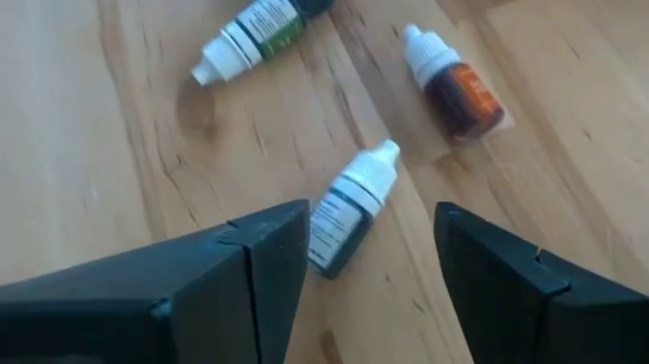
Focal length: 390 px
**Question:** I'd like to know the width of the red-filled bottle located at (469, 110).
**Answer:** 1.7 cm

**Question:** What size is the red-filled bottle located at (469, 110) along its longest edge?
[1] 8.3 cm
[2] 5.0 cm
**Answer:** [2] 5.0 cm

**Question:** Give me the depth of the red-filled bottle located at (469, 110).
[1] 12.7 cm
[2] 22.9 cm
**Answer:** [1] 12.7 cm

